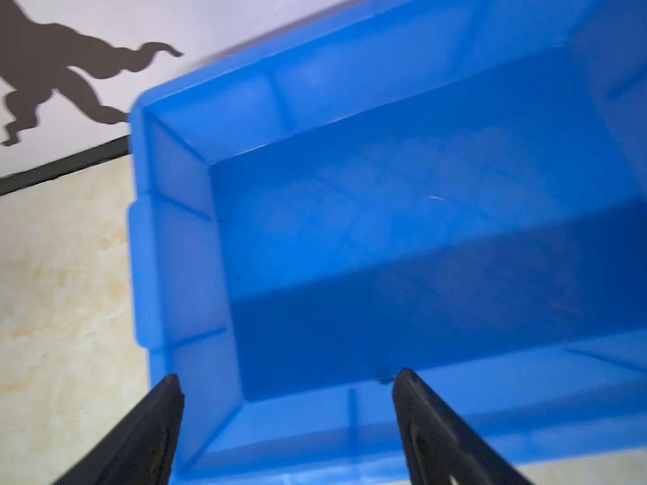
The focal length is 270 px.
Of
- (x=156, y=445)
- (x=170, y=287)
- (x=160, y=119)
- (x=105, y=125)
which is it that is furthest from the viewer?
(x=105, y=125)

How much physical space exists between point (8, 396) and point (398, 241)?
1.399ft

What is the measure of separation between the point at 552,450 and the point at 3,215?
20.75 inches

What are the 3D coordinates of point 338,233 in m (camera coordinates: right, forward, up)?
(0.011, 0.246, 0.009)

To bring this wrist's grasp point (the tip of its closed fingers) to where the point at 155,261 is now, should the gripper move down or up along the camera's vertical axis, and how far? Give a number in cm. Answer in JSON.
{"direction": "up", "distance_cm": 3.5}

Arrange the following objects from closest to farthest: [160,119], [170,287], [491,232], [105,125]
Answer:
1. [170,287]
2. [160,119]
3. [491,232]
4. [105,125]

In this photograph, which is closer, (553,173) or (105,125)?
(553,173)

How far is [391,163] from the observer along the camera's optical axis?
251mm

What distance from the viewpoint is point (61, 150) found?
1.014 feet

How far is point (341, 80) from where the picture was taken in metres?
0.21

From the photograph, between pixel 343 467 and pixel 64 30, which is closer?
pixel 343 467

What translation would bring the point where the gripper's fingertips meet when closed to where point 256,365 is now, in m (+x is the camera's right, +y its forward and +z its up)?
(-0.046, 0.140, -0.053)

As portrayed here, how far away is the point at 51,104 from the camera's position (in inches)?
10.03

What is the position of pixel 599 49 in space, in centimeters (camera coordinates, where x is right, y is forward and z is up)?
(20.4, 22.7, 13.6)

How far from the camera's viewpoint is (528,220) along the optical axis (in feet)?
0.77

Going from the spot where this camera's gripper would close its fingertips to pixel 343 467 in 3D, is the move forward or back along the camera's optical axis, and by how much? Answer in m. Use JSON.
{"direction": "forward", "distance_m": 0.041}

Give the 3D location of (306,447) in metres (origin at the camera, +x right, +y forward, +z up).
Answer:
(-0.011, 0.155, -0.106)

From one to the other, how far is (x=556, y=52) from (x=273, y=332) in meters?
0.33

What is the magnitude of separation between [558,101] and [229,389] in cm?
34.5

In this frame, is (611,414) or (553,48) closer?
(611,414)

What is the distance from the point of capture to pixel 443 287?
233 mm

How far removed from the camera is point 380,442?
14.7cm

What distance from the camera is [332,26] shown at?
0.568ft

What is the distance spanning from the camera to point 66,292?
10.46 inches

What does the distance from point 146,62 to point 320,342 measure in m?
0.30

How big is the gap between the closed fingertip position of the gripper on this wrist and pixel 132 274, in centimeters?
13.0

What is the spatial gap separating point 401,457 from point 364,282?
0.393 ft
